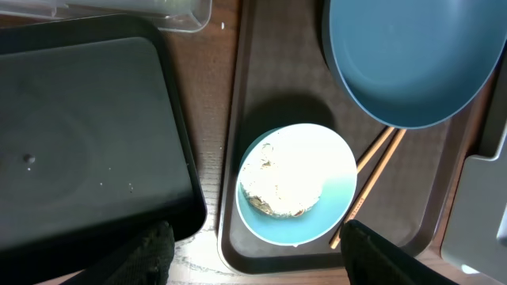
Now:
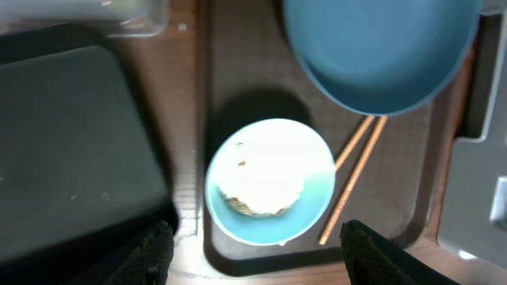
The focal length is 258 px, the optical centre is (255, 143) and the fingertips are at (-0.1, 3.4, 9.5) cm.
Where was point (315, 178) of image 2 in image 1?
[334, 183]
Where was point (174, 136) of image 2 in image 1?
[204, 132]
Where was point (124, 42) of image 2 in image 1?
[168, 35]
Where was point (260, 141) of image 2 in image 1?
[289, 144]
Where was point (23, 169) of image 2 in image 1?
[58, 151]
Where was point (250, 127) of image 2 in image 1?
[281, 130]
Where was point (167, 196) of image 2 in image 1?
[191, 191]
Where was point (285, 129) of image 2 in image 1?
[314, 134]
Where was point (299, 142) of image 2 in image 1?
[325, 148]
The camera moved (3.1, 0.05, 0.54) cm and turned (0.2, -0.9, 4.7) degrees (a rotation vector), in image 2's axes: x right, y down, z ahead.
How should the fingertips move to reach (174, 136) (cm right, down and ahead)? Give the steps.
In image 1: (204, 132)
Lens distortion: small
With the camera's turn undone = (204, 132) rotated by (-0.2, 0.9, -4.7) degrees = (208, 137)
Parallax in x = 208 - 174 = 34 px
Pixels from centre = 208 - 255 = -47 px
Depth = (focal length · move right - pixels from centre · move ahead) / parallax = (258 · 3.1 - (-47) · 0.54) / 34 = (799.8 - (-25.38)) / 34 = 825.18 / 34 = 24.3 cm
Right of the camera = (x - centre x) · depth / focal length = (174 - 255) · 24.3 / 258 = -7.6 cm
Down from the camera = (y - centre y) · depth / focal length = (136 - 143) · 24.3 / 258 = -0.7 cm
Offset = (right, down, depth) - fingertips = (-7.6, -0.7, 24.3) - (-0.1, 3.4, 9.5) = (-7.5, -4.1, 14.8) cm
Is that point where the fingertips would close? no
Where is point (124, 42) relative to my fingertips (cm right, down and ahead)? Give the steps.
In image 1: (168, 35)
Lens distortion: small
With the camera's turn undone = (168, 35) rotated by (-0.2, 0.9, -4.7) degrees = (164, 44)
Parallax in x = 164 - 124 = 40 px
Pixels from centre = 164 - 255 = -91 px
Depth = (focal length · move right - pixels from centre · move ahead) / parallax = (258 · 3.1 - (-91) · 0.54) / 40 = (799.8 - (-49.14)) / 40 = 848.94 / 40 = 21.2 cm
Right of the camera ≈ -10.9 cm
Down from the camera ≈ -8.4 cm
Offset = (right, down, depth) - fingertips = (-10.9, -8.4, 21.2) - (-0.1, 3.4, 9.5) = (-10.8, -11.8, 11.7) cm
Is that point where the fingertips would close? no
